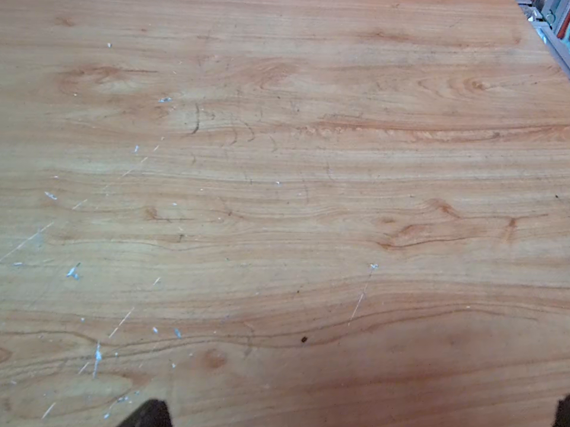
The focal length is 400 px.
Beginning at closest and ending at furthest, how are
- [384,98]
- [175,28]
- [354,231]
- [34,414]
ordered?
[34,414] < [354,231] < [384,98] < [175,28]

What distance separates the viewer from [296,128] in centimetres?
26.2

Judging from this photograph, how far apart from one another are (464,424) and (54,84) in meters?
0.306

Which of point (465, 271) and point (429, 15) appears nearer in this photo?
point (465, 271)

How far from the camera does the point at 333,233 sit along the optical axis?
21.4 centimetres

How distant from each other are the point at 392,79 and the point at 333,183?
113mm

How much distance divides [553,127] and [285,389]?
252mm

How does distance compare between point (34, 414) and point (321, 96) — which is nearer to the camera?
point (34, 414)

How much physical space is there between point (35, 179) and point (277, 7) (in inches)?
8.99

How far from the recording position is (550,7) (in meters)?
0.374

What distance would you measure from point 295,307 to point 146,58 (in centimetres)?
21.5

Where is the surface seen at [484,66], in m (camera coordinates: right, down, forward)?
(0.168, -0.117, 0.306)

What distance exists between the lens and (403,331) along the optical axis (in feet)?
0.594

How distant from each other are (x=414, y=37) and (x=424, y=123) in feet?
0.365

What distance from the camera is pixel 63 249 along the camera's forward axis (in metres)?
0.218

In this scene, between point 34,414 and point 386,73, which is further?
point 386,73

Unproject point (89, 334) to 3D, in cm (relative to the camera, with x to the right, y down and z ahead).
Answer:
(-8.0, 4.7, 19.2)

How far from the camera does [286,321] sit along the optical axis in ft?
0.618

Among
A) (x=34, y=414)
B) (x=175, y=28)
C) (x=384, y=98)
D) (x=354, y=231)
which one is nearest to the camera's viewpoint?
(x=34, y=414)

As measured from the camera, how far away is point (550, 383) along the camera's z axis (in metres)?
0.162

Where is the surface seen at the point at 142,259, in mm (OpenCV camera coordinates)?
(-66, 20, 212)

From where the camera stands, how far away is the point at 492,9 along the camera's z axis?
1.197 feet

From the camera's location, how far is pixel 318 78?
0.964ft
